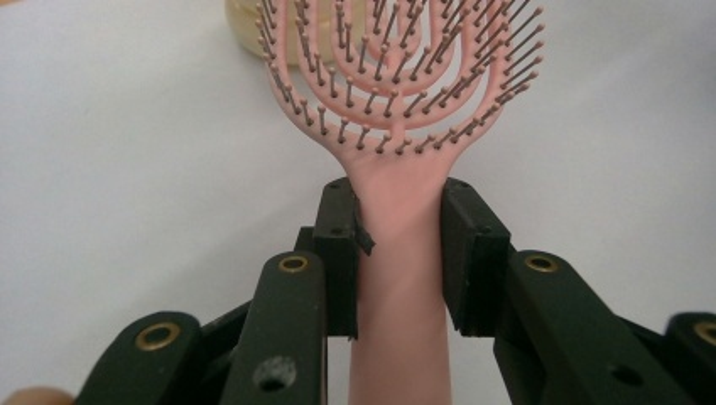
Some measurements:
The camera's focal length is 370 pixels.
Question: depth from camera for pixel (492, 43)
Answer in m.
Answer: 0.092 metres

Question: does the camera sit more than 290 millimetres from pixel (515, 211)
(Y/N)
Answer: N

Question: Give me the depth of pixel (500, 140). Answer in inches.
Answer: 8.7 inches

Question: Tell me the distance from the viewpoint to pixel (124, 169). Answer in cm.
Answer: 20.0 centimetres

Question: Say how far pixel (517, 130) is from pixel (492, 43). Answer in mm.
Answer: 151 millimetres

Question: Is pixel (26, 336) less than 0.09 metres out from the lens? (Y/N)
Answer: N

